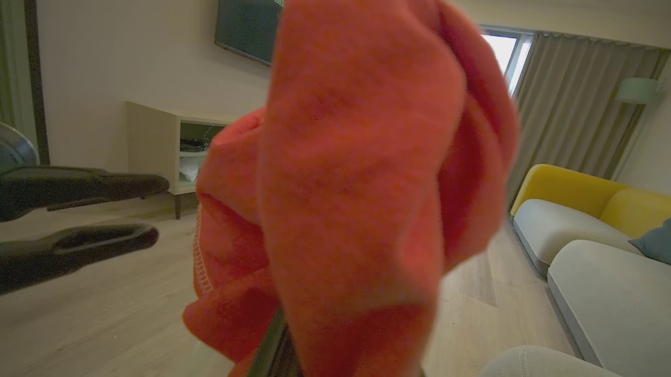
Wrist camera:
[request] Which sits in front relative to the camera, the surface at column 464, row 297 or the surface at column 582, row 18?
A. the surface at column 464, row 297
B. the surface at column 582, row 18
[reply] A
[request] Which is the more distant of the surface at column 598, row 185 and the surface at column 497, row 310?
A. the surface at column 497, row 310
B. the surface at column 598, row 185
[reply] B
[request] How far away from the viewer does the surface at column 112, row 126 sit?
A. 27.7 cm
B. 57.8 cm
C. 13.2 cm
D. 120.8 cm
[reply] D
